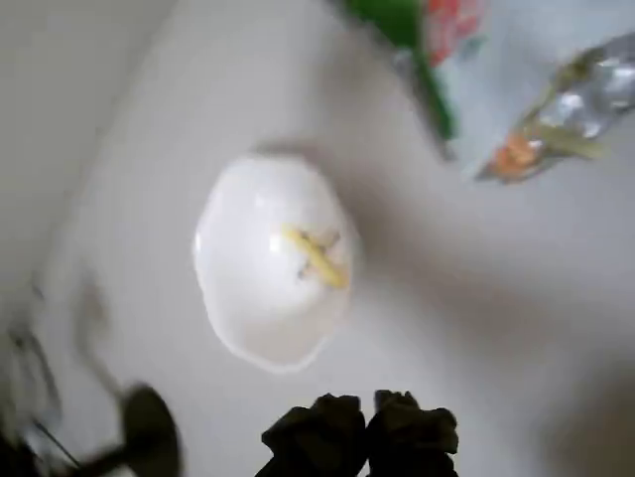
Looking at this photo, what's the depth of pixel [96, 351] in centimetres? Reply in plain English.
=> Maybe 50.7 cm.
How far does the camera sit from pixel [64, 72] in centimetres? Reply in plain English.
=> Roughly 37.6 cm from the viewpoint.
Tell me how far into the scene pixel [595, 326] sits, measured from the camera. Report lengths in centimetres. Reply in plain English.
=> That's 21.8 cm.
